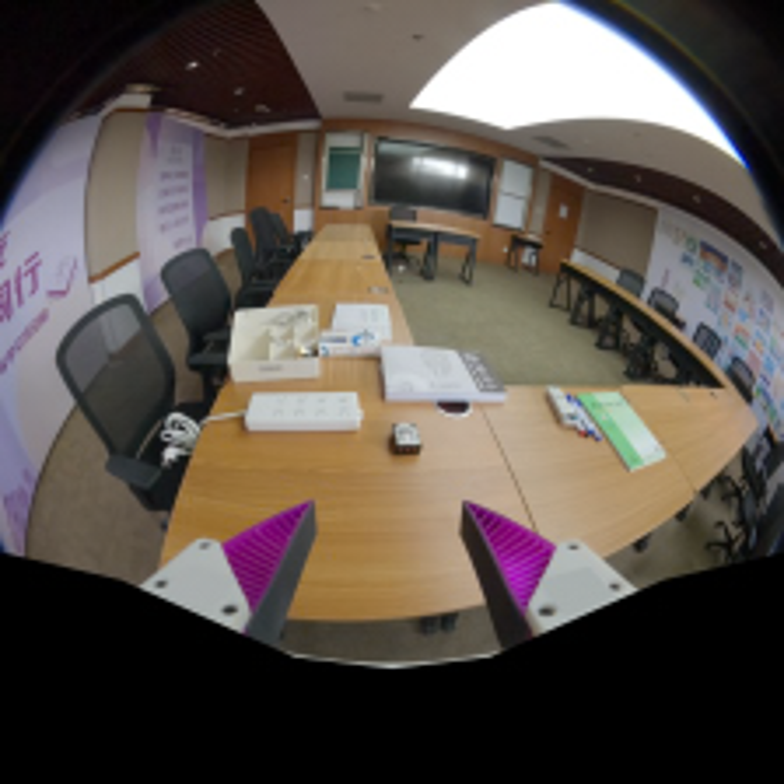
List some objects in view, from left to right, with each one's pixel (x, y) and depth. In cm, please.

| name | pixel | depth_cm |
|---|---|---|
| black office chair | [194, 281] | 116.8 |
| black office chair | [253, 292] | 152.9 |
| white power strip | [267, 411] | 54.6 |
| white storage box | [267, 344] | 70.2 |
| black office chair | [274, 260] | 211.6 |
| black office chair | [285, 239] | 265.0 |
| thick white book | [348, 316] | 95.7 |
| black office chair | [404, 243] | 414.2 |
| thick white book | [407, 372] | 70.0 |
| black flat screen | [407, 173] | 442.4 |
| white power strip | [565, 411] | 64.7 |
| black office chair | [610, 323] | 290.2 |
| green book | [631, 439] | 60.9 |
| black office chair | [642, 351] | 253.7 |

